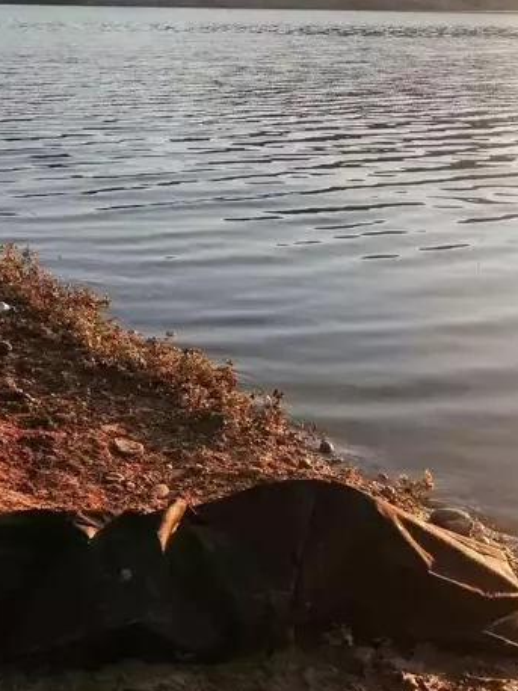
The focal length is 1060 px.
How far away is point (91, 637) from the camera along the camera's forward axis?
4.27m

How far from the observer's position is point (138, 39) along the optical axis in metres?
61.5

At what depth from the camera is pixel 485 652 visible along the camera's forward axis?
4.89 meters

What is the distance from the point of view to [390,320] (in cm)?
1090

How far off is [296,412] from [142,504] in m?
2.66

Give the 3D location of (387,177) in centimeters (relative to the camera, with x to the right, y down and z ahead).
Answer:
(228, -298, 1923)

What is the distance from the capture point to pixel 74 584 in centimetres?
444

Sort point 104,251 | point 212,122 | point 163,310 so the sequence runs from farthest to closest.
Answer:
point 212,122 > point 104,251 > point 163,310

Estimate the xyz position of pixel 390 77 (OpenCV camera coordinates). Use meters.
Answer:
(4.75, -9.67, 39.42)

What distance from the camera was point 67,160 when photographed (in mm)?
20760

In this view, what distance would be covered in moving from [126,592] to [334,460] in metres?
3.27

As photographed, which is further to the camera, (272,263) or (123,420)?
(272,263)

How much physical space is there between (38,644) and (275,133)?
2126 centimetres

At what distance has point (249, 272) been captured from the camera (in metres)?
12.7

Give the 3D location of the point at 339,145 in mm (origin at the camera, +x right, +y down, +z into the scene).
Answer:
(1699, -4240, 23021)

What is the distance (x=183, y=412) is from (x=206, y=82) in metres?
30.4

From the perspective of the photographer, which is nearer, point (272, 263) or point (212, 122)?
point (272, 263)

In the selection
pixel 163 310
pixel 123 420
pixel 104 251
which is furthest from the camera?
pixel 104 251

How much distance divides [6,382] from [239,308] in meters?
3.79

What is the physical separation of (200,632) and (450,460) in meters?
3.61

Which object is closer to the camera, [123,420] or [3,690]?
[3,690]

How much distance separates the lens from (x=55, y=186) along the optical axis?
59.6ft

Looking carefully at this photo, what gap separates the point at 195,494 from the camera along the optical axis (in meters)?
6.28
